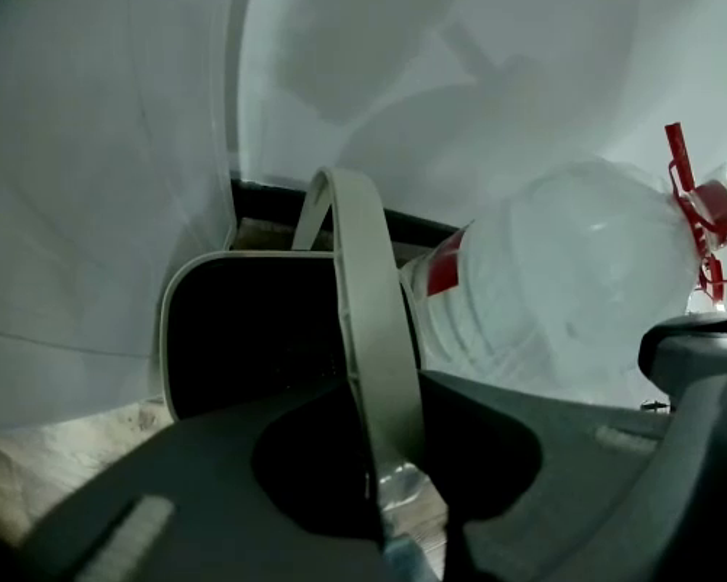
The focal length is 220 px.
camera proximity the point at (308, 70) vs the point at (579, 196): the point at (579, 196)
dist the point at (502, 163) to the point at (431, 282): 227 mm
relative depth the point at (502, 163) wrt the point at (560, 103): 114 mm
